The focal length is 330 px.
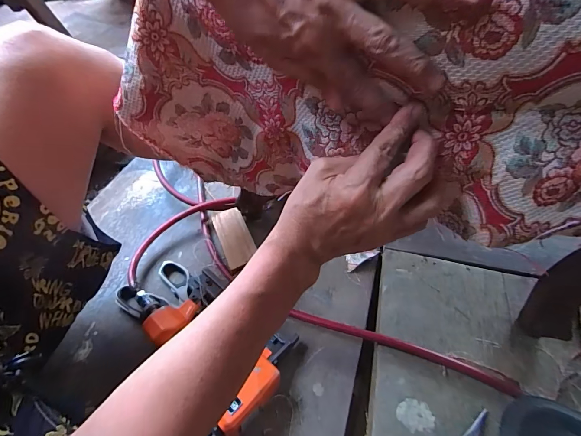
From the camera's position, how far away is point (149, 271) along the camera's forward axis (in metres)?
0.57

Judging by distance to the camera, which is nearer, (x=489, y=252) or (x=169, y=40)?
(x=169, y=40)

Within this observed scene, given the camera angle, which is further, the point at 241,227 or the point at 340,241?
the point at 241,227

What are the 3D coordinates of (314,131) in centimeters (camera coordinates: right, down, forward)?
(2.4, -8.5, 32.5)

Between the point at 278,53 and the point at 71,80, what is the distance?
0.27m

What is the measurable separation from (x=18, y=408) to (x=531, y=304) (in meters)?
0.62

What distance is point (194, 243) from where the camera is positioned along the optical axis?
1.975 ft

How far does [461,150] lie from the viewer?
275 millimetres

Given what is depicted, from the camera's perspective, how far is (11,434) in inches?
11.25

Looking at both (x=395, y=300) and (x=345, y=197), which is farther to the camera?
(x=395, y=300)

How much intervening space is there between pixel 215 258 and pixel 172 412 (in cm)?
36.5

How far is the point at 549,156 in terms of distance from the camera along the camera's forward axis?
0.837 feet

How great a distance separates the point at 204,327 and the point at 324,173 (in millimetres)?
156

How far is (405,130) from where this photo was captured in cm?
26.2

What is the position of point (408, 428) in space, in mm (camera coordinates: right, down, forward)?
(147, 262, 411)

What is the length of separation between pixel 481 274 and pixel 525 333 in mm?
104

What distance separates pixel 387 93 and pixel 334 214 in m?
0.11

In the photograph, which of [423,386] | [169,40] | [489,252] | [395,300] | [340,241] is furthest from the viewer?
[489,252]

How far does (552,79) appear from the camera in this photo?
219mm

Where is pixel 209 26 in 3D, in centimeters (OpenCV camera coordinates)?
(-7.3, -17.3, 29.6)

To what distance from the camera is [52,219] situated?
1.228ft

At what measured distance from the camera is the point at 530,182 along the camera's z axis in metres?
0.27

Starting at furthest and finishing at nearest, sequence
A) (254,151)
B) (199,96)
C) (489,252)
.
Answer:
(489,252) → (254,151) → (199,96)
